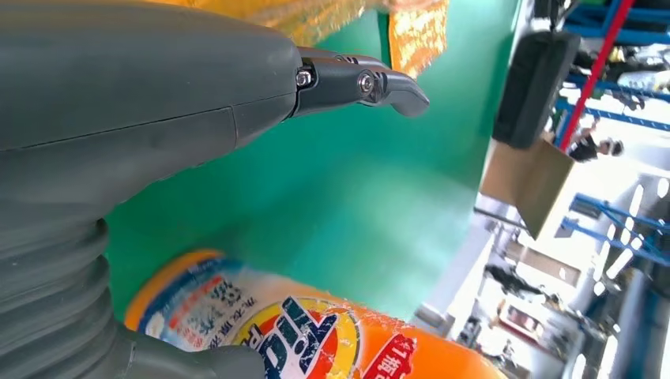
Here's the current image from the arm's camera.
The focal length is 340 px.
Please tell me the depth of point [560, 47] as seen from the camera. In centimeters, please.
I'd estimate 75 centimeters.
Camera distance of point [261, 19] in centimeters?
Depth: 22 centimeters.
Between point [560, 47] and point [261, 19], how far is it in centimeters?
They're about 79 centimeters apart.
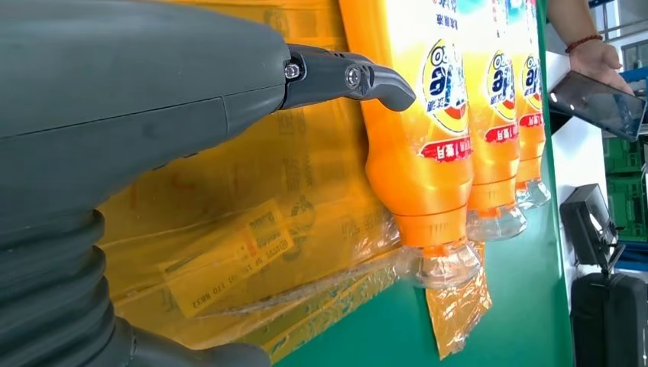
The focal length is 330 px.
Please tell me the depth of point [419, 141] as seen from the camera. In centimeters, please.
I'd estimate 21 centimeters.
Camera distance of point [436, 138] in centimeters?
Depth: 21 centimeters.
Between point [446, 266] and point [419, 141], how far is it in centimeters?
They're about 10 centimeters apart.
